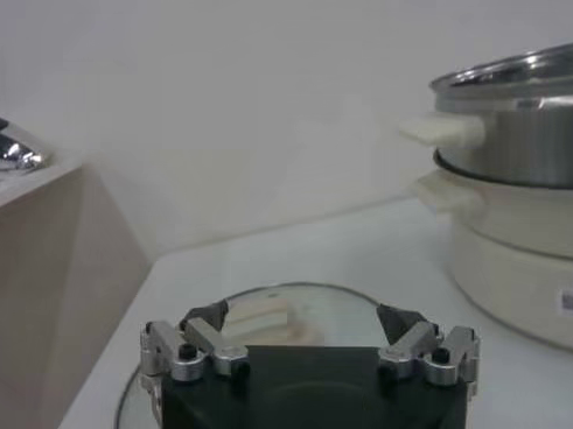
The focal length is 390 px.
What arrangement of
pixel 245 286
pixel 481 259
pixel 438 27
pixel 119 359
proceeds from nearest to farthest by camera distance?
pixel 481 259 → pixel 119 359 → pixel 245 286 → pixel 438 27

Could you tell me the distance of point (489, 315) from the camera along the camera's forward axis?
36.9 centimetres

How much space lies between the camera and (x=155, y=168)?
2.175 feet

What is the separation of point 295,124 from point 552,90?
0.434m

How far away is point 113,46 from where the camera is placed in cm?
59.3

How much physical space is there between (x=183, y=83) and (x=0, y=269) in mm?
503

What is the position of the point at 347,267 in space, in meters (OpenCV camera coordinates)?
(0.082, 0.071, 0.516)

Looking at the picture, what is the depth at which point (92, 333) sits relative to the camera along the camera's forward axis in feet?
2.555

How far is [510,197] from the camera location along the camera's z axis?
0.290 meters

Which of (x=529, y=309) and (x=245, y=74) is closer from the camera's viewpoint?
(x=529, y=309)

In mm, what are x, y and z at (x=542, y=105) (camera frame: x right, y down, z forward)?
(167, -71, 248)

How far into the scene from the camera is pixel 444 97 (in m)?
0.326

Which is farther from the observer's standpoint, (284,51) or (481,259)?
(284,51)

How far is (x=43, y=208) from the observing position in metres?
0.684

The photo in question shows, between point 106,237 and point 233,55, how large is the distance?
39.7 cm

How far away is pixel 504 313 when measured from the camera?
13.36 inches

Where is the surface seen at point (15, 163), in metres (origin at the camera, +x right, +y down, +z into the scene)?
(-0.407, -0.076, 0.575)

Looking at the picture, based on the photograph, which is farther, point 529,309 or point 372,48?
point 372,48

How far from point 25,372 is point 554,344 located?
0.945 m

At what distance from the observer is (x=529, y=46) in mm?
603

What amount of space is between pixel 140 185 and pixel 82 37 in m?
0.244

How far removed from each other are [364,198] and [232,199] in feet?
0.774

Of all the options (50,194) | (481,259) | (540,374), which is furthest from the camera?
(50,194)
